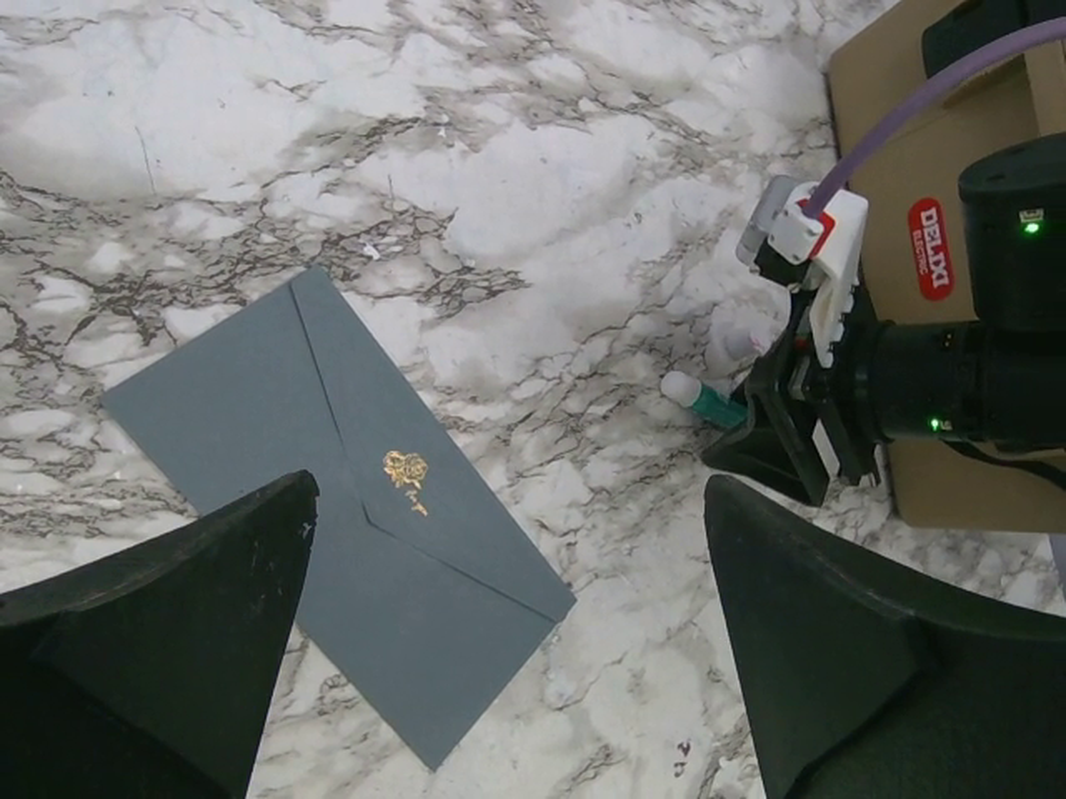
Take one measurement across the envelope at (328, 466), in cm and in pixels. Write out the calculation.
True size ≈ 22.0 cm
Endpoints: (207, 331), (513, 674)
Size in the image = √((513 − 207)² + (674 − 331)²) = 460 px
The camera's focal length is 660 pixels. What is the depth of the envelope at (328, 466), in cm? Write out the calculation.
Distance from the camera = focal length × true size ÷ size in the image = 660 × 22.0 ÷ 460 = 31.6 cm
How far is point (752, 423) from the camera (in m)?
0.347
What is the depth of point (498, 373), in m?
0.356
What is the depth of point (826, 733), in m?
0.089
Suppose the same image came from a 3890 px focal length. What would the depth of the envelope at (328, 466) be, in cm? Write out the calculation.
Distance from the camera = focal length × true size ÷ size in the image = 3890 × 22.0 ÷ 460 = 186.0 cm
